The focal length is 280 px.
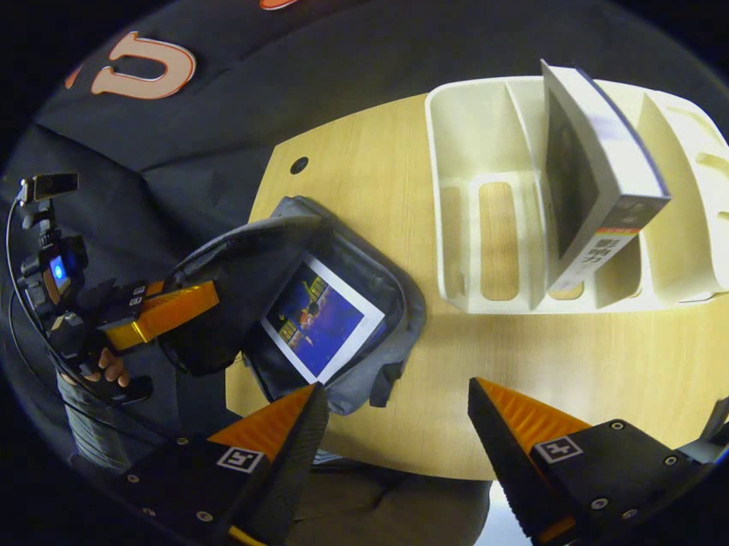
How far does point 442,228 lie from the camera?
224 mm

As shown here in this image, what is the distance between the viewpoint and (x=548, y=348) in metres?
0.251

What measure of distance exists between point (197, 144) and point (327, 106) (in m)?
0.430

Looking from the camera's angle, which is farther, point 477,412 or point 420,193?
point 420,193

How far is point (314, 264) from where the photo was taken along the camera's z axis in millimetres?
430

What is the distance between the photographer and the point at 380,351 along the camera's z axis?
32.3cm

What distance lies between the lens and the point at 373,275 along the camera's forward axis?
1.197 ft

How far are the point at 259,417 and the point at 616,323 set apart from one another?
13.72 inches

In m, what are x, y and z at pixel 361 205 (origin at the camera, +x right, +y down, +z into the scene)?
(-0.006, -0.134, 0.471)

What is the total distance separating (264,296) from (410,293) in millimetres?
218

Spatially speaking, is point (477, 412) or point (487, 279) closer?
point (477, 412)

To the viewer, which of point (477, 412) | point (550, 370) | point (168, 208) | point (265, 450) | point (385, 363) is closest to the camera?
point (265, 450)

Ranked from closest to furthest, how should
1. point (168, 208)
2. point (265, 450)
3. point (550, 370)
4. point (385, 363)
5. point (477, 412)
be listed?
1. point (265, 450)
2. point (477, 412)
3. point (550, 370)
4. point (385, 363)
5. point (168, 208)

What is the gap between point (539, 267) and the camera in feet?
0.938

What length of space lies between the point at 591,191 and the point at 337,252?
13.61 inches

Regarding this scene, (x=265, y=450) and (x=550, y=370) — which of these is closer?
(x=265, y=450)

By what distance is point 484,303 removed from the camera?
31.3 centimetres

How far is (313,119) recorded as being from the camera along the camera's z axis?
0.582 meters

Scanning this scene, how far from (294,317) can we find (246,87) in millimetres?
562

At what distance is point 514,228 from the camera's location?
12.50 inches

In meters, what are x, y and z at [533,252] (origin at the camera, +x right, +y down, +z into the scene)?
(0.209, -0.031, 0.296)

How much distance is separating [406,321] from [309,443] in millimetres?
235

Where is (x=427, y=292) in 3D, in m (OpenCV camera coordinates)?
(0.085, 0.029, 0.363)
